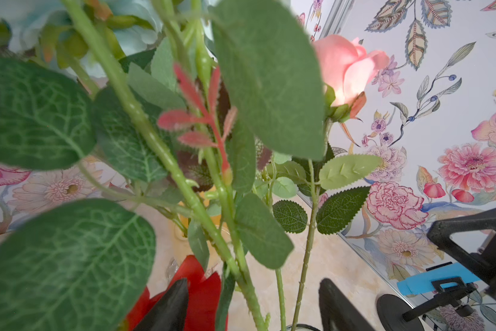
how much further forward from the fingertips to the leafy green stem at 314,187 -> 8.9 centimetres.
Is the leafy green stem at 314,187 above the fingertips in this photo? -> Yes.
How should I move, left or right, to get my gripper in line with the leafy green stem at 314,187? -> Pretty sure it's right.
